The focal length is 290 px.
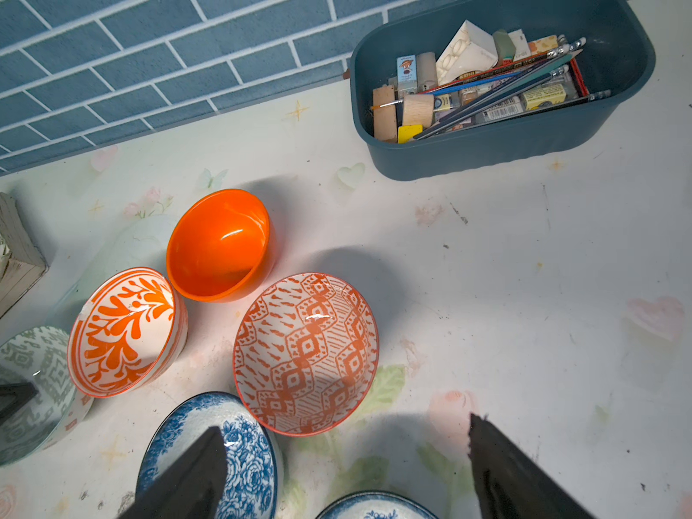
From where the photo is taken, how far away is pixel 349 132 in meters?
0.376

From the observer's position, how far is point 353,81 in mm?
309

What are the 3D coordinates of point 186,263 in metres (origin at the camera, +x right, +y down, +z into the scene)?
(-0.167, 0.004, 0.300)

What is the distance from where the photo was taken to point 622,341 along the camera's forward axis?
0.233 m

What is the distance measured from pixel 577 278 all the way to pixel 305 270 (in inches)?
9.85

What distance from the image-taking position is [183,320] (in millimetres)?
283

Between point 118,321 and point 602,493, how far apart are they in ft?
1.433

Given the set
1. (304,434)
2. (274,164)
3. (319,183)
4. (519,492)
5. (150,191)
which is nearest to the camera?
(519,492)

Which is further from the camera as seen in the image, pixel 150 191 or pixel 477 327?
pixel 150 191

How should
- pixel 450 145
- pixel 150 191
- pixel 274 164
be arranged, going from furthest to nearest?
pixel 150 191
pixel 274 164
pixel 450 145

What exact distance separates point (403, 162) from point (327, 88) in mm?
199

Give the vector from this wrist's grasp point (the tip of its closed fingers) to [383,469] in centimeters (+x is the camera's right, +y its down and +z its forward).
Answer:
(3.1, 10.6, 14.0)

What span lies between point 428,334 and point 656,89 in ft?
1.082

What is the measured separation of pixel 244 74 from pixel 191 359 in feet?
1.238

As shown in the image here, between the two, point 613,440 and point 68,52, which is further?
point 68,52

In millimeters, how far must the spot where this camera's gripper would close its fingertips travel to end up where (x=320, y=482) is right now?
190

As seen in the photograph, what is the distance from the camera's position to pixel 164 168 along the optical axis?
0.430 meters

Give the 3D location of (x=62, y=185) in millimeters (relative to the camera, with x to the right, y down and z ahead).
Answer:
(-466, -113, 471)

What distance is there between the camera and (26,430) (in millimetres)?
299

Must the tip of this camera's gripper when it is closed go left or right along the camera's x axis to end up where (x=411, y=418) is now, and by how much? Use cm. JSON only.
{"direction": "right", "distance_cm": 5.6}

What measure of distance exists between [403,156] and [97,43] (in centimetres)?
43.5

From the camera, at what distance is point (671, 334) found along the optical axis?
0.749 feet

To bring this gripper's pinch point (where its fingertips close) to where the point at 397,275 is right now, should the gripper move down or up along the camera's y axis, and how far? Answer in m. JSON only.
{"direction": "up", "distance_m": 0.038}

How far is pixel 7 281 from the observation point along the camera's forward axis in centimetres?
37.7

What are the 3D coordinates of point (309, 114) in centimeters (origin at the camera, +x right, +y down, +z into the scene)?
(-5.0, -18.4, 40.3)

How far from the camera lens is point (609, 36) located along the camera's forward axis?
28.7 cm

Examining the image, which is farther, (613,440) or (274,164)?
(274,164)
